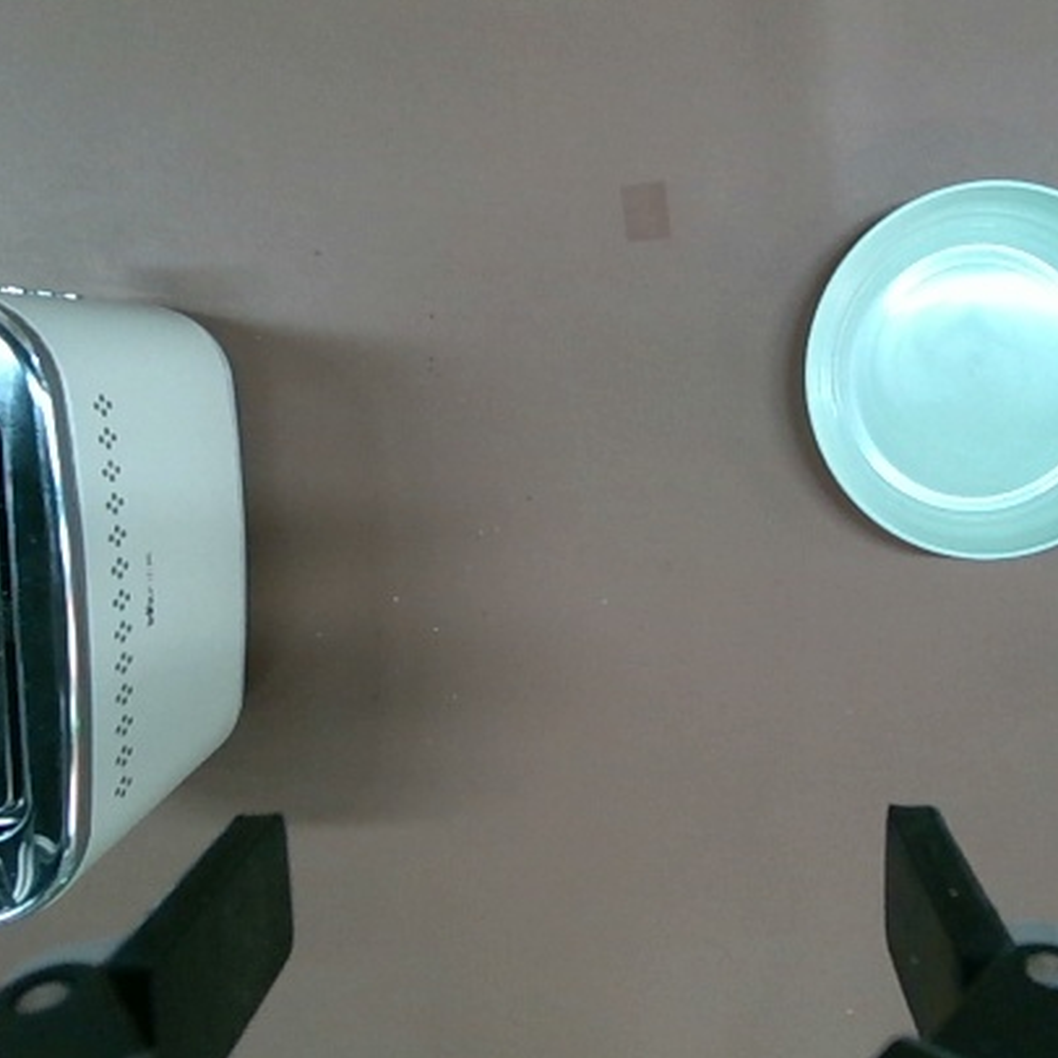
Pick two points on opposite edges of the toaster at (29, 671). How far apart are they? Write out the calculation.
Physical span ≈ 24.1 cm
Opposite edges: (29, 290), (29, 910)
Span in pixels = 910 − 290 = 620 px
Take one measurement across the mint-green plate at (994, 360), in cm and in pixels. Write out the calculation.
Physical span ≈ 19.8 cm
Opposite edges: (991, 181), (991, 556)
Span in pixels = 556 − 181 = 375 px
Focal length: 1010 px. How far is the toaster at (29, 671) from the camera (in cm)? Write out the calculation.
Distance = focal length × physical span / span in pixels = 1010 × 24.1 / 620 = 39.3 cm
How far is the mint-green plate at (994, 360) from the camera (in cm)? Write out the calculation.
Distance = focal length × physical span / span in pixels = 1010 × 19.8 / 375 = 53.3 cm
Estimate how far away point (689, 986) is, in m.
0.581
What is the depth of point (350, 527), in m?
0.553
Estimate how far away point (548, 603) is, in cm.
55.9
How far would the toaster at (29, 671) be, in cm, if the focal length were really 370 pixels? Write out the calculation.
Distance = focal length × physical span / span in pixels = 370 × 24.1 / 620 = 14.4 cm
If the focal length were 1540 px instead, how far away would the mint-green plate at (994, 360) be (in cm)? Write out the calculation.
Distance = focal length × physical span / span in pixels = 1540 × 19.8 / 375 = 81.3 cm
